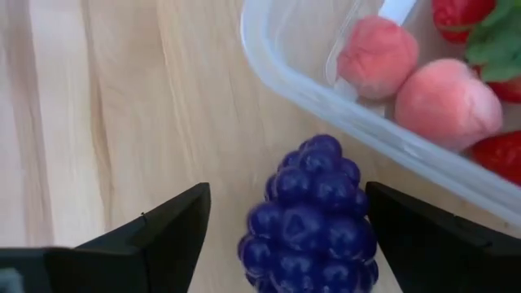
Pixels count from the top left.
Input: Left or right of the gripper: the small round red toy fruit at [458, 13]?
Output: The answer is right.
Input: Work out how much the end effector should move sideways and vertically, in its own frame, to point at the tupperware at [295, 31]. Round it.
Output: Move the gripper 1cm to the right and 6cm up.
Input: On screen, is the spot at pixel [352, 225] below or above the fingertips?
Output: In the camera image, the spot at pixel [352, 225] is below the fingertips.
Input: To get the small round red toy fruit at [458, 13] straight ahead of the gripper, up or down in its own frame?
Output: It's up.
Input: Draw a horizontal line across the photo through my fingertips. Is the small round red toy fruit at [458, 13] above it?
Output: Yes.
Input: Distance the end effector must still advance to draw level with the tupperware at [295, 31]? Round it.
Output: About 5cm.
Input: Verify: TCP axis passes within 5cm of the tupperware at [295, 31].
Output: no
